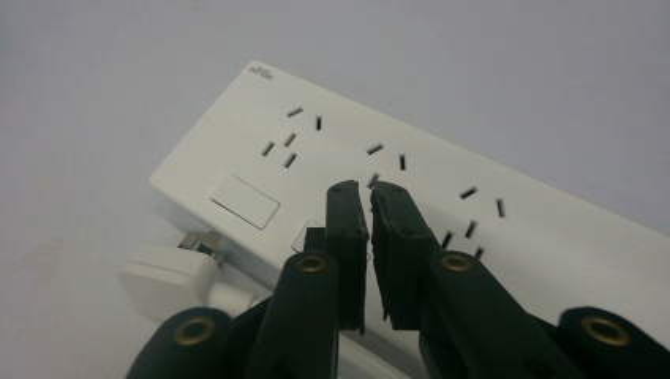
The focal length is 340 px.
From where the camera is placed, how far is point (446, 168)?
0.480 ft

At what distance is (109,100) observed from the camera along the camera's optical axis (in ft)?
0.695

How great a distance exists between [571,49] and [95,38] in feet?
1.006

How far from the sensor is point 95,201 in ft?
0.600

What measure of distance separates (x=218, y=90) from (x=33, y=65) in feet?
0.453

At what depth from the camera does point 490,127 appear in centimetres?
18.0

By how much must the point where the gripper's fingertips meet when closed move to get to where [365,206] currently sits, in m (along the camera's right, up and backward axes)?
(0.003, 0.000, -0.020)

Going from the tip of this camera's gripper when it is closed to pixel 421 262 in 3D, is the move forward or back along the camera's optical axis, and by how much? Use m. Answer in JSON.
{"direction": "back", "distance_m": 0.038}

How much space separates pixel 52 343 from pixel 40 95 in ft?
0.517

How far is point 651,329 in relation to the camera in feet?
0.378

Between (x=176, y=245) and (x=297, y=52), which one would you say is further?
(x=297, y=52)

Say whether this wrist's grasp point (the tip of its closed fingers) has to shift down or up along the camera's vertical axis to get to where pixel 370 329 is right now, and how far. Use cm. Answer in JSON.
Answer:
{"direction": "down", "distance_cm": 3.7}

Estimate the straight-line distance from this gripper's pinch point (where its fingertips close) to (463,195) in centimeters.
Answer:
5.3

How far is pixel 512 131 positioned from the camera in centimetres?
17.8

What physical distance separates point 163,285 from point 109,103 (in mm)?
144

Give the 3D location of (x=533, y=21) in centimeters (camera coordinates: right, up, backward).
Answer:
(12.1, 10.2, -20.8)

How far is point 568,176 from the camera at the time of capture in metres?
0.166

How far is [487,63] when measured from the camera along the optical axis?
0.197m

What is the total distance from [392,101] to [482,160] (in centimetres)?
6.6

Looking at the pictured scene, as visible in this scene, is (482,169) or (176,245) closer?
(482,169)

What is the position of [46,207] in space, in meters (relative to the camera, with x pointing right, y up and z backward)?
(-0.155, -0.010, -0.184)

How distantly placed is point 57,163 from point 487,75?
0.251 metres

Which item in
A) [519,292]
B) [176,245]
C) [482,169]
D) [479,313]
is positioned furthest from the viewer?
[176,245]

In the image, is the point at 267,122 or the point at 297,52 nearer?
the point at 267,122

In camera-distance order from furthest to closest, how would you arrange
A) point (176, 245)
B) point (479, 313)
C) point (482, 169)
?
point (176, 245) > point (482, 169) > point (479, 313)

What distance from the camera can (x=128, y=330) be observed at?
154mm

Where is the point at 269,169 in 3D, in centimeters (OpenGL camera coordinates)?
(-2.9, 0.9, -15.3)
